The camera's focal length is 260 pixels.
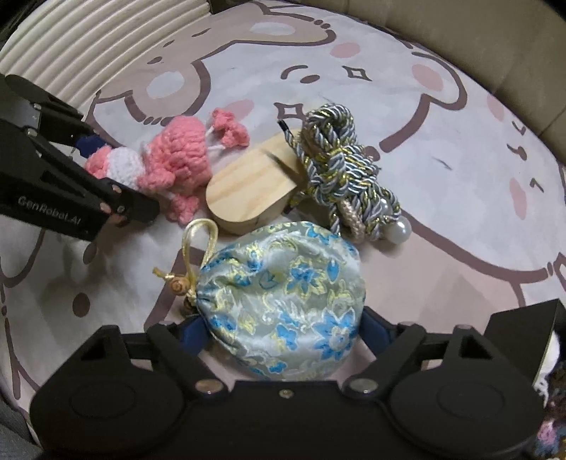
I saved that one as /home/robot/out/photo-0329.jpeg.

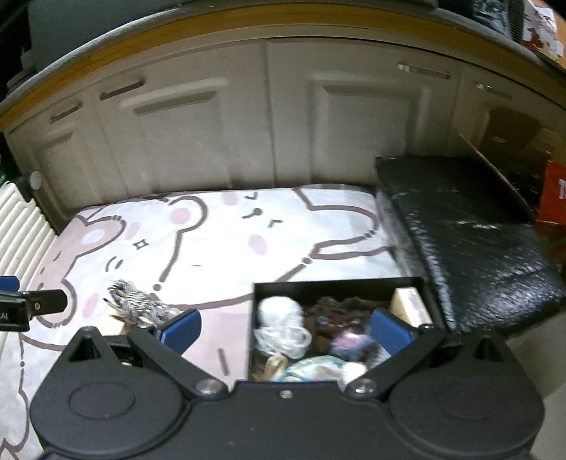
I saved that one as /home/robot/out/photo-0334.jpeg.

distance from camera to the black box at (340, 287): 28.5 cm
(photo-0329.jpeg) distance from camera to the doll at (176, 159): 14.9 cm
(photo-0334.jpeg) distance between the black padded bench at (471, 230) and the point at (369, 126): 25.7 cm
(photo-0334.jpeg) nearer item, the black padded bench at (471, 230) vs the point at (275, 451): The point at (275, 451)
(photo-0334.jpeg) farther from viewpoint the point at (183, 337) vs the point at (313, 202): The point at (313, 202)
